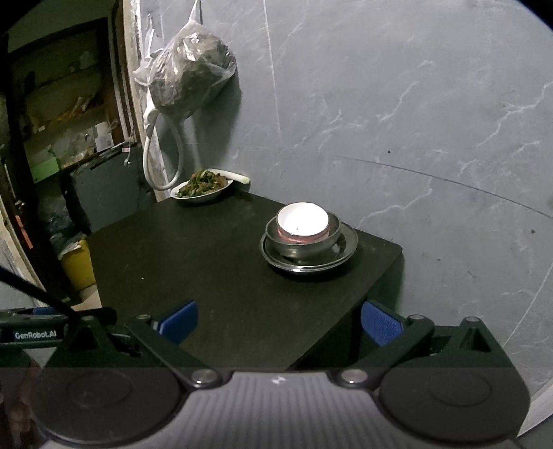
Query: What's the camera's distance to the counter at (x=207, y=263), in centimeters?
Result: 46.8
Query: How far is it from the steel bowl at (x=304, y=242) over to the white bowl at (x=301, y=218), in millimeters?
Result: 46
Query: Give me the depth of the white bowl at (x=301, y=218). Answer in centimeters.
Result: 42.5
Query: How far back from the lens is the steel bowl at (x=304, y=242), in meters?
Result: 0.400
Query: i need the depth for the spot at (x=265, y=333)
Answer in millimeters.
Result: 320
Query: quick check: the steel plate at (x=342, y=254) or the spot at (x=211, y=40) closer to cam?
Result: steel plate at (x=342, y=254)
